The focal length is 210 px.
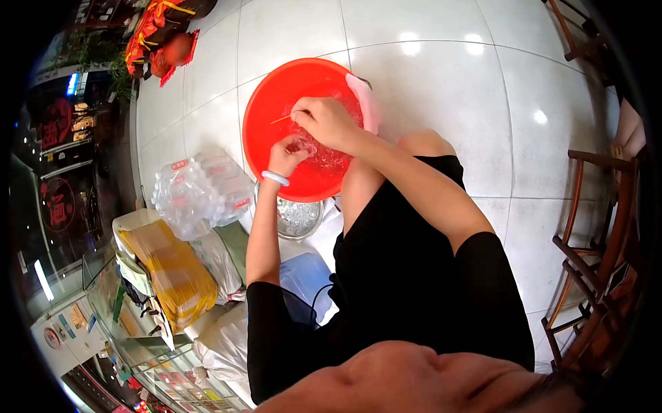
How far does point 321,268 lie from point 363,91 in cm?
68.3

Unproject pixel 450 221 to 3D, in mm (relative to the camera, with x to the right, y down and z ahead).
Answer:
(173, 21, 266)

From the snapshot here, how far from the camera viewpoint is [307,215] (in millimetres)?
862

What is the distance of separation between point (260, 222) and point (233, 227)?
29.42 inches

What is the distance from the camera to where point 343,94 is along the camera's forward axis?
58.5cm

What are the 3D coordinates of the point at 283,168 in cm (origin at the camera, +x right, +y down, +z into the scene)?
(-8.9, -7.4, 40.1)

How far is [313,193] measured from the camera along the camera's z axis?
1.957 feet

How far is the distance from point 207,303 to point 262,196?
2.283 feet

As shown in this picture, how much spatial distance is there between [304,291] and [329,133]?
60.9cm

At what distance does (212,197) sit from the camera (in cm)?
77.4

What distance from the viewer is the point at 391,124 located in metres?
0.660

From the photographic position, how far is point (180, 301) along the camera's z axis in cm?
59.1

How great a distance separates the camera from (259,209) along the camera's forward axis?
0.399 m

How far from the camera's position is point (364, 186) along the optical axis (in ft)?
1.140

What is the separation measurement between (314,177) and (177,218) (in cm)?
53.0

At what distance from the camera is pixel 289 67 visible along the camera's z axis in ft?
1.388

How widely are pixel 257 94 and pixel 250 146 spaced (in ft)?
0.482

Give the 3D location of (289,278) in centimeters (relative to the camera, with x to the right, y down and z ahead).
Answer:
(-15.3, 27.2, 76.1)
